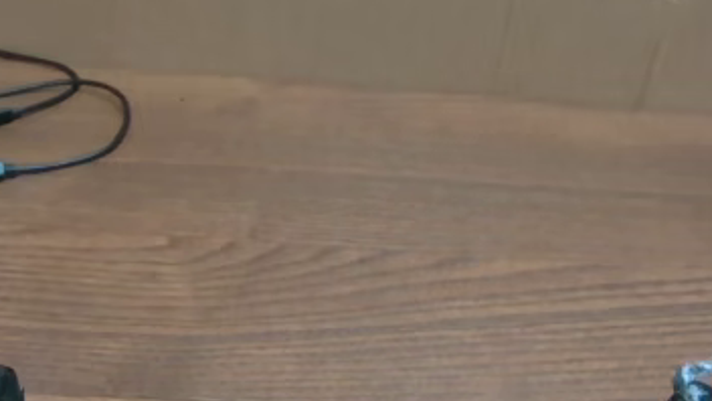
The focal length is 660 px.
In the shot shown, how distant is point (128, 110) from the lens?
20.72 inches

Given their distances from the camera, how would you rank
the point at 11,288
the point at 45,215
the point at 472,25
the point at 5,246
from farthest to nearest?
the point at 472,25 > the point at 45,215 > the point at 5,246 > the point at 11,288

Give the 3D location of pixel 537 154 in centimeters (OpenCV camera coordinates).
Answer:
(14.5, -3.7, 52.9)

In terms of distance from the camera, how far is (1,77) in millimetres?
560

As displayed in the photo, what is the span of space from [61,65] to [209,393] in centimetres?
40.8

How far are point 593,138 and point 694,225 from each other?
0.129 meters

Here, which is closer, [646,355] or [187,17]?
[646,355]

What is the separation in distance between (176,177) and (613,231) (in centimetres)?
30.1

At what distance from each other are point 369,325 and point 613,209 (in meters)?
0.222

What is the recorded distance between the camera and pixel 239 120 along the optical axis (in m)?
0.535

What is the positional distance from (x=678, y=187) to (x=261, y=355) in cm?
35.8

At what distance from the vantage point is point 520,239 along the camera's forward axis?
0.428 m

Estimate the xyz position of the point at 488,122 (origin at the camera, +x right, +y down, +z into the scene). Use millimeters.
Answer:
(115, -68, 573)

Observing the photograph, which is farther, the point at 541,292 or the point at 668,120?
the point at 668,120

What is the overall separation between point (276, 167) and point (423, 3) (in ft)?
0.721

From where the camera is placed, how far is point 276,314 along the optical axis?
1.149 feet

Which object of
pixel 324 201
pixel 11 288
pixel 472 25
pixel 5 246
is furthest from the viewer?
pixel 472 25

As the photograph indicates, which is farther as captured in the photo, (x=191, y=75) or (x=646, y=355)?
(x=191, y=75)

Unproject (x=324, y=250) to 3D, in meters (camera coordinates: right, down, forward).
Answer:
(-0.019, 0.030, 0.401)

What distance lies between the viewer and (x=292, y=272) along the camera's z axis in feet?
1.247

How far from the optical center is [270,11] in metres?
0.583

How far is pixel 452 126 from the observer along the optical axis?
55.9 centimetres

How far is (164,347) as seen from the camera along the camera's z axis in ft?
1.063
